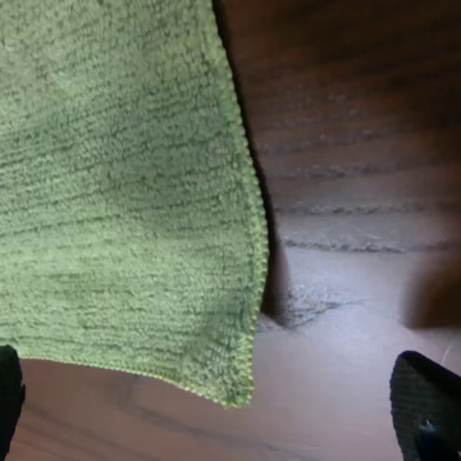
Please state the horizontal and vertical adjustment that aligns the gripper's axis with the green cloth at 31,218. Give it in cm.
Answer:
left by 6.2, then up by 1.2
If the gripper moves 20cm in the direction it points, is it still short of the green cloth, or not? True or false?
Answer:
False
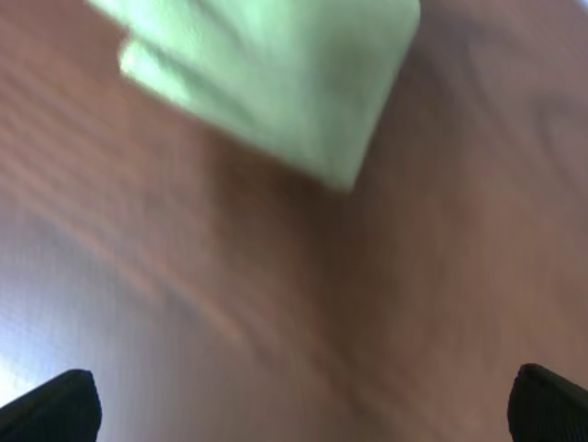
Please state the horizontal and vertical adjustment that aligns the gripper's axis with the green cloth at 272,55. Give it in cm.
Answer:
left by 1.4, then up by 4.7
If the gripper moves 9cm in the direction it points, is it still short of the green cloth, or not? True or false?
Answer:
True
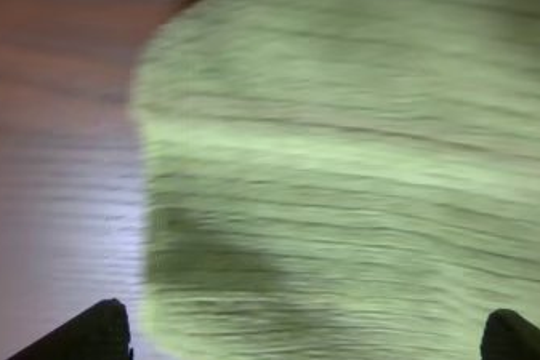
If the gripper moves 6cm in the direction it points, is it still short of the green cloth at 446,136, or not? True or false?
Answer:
True
